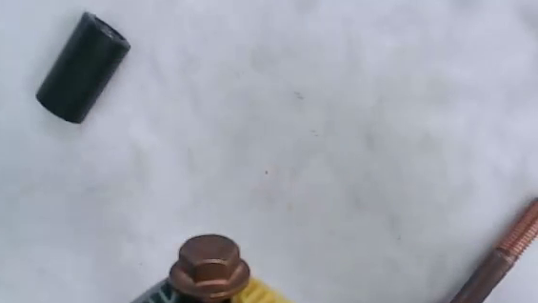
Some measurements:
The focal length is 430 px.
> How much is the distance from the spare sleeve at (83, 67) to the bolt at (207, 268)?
approx 4.0 inches
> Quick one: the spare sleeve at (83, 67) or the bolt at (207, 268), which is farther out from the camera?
That would be the spare sleeve.
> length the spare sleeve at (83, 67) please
Approximately 1.6 inches.
